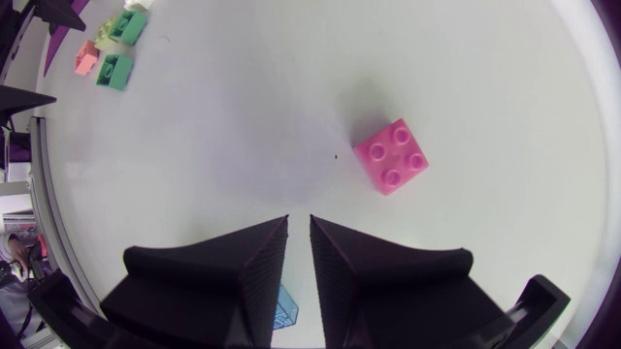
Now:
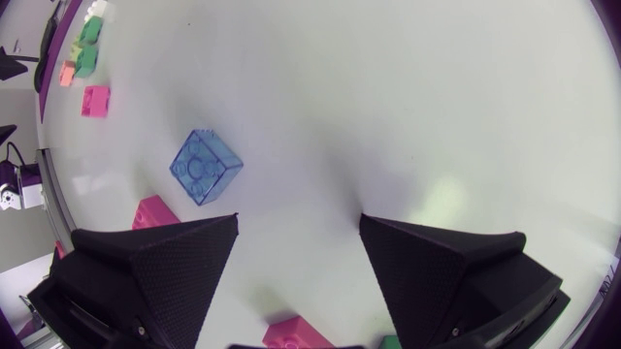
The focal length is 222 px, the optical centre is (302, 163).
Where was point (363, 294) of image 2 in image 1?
out of view
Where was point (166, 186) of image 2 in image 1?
hidden
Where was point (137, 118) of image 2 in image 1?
[190, 216]
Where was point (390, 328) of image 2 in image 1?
out of view
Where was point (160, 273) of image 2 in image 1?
on the gripper
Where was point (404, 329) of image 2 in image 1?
on the gripper
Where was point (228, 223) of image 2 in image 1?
on the gripper
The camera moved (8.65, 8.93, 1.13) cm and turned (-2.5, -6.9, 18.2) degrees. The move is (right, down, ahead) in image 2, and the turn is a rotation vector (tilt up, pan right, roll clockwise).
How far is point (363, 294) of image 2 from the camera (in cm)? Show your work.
Same point in image 1: out of view, so can't triangulate
Depth ≈ 11.8 cm
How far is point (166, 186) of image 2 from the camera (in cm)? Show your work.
Same point in image 1: hidden, so can't triangulate
Depth ≈ 13.9 cm
